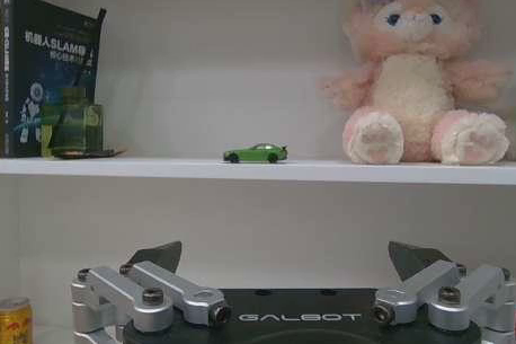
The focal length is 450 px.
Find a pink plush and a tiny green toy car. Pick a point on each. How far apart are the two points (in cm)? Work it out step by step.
Pink plush: pixel (412, 35), depth ≈ 59.7 cm
Tiny green toy car: pixel (263, 152), depth ≈ 55.4 cm
Difference across the image ≈ 25.7 cm
Depth difference = 59.7 − 55.4 = 4.3 cm
Straight-line distance = √(difference across the image² + depth difference²) = √(25.7² + 4.3²) = 26.1 cm
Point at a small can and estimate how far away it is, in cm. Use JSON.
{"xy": [11, 316], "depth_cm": 74.0}
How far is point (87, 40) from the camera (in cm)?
81.8
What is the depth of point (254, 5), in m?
0.775
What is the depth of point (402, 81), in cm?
59.4
